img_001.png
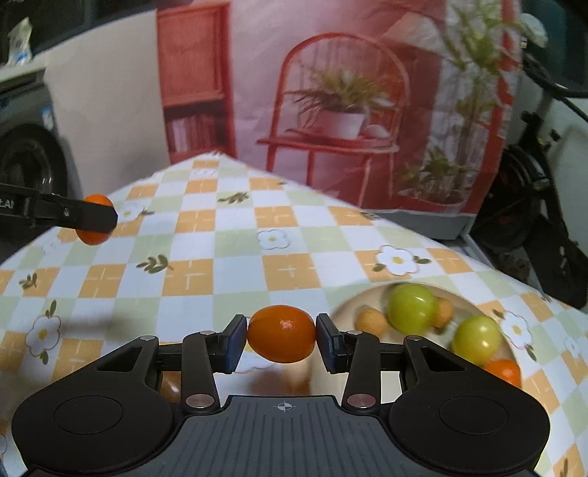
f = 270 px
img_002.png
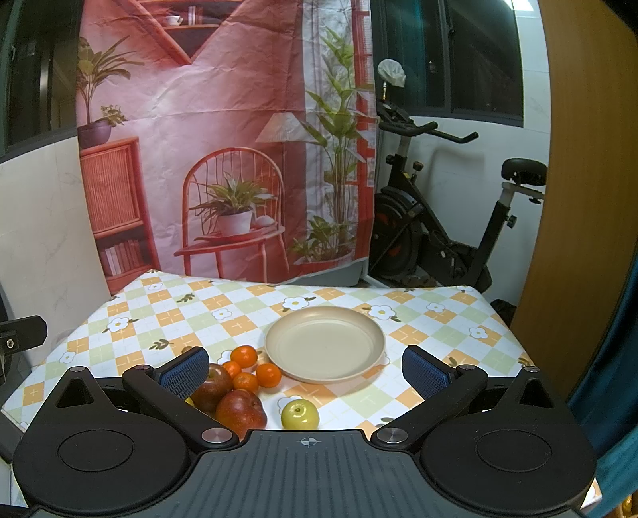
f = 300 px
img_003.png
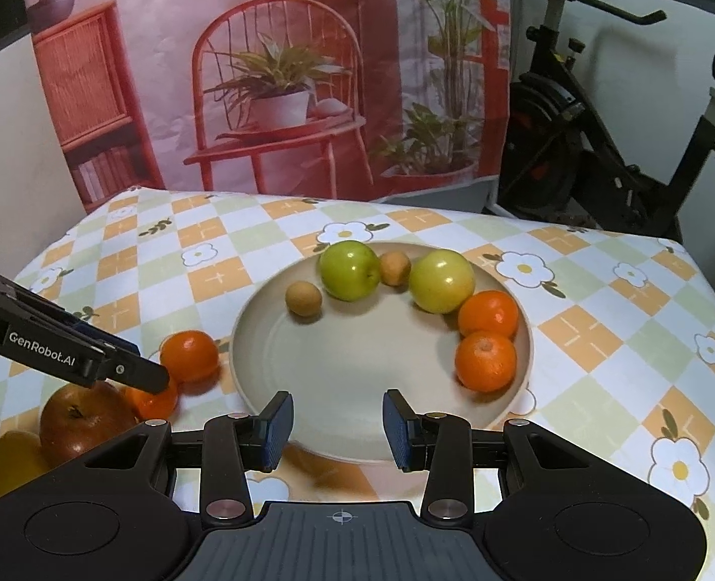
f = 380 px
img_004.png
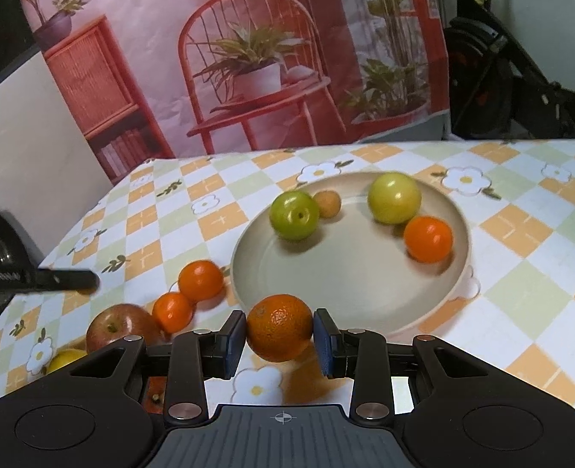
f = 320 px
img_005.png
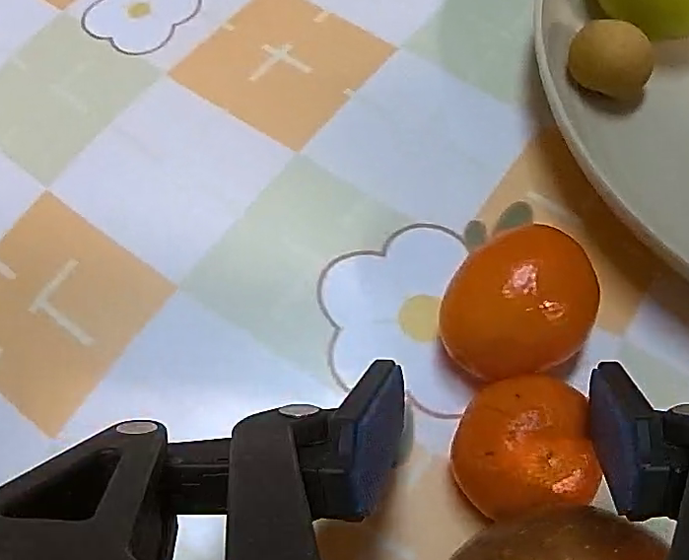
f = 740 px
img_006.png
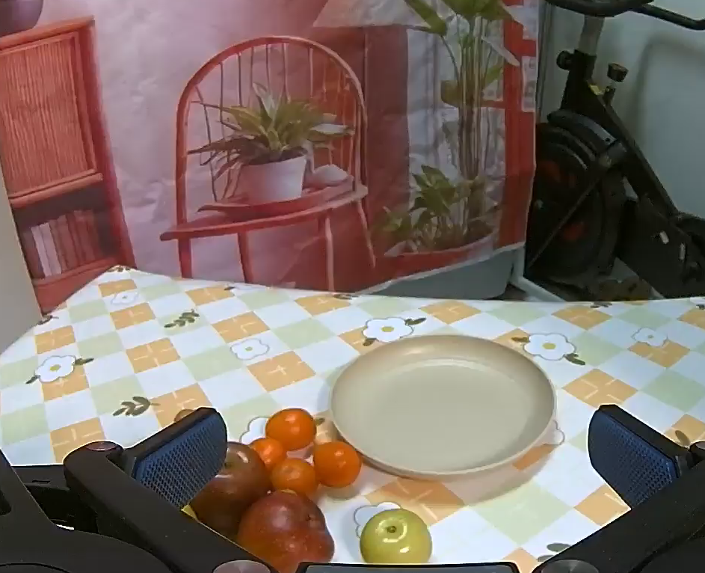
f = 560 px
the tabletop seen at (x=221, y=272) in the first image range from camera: 29cm
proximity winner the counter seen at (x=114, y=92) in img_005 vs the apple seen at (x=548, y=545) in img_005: The apple
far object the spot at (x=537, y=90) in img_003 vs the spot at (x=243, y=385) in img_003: The spot at (x=537, y=90) in img_003
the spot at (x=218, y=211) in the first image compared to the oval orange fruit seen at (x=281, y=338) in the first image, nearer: The oval orange fruit seen at (x=281, y=338) in the first image
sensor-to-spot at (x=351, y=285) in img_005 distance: 21cm
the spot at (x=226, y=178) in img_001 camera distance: 47cm
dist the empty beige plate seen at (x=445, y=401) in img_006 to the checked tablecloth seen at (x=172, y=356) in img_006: 31cm
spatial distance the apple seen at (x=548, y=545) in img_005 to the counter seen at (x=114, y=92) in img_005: 19cm
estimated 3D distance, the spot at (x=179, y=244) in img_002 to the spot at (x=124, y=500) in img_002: 108cm
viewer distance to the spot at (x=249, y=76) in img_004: 83cm
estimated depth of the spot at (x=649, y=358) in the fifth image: 20cm
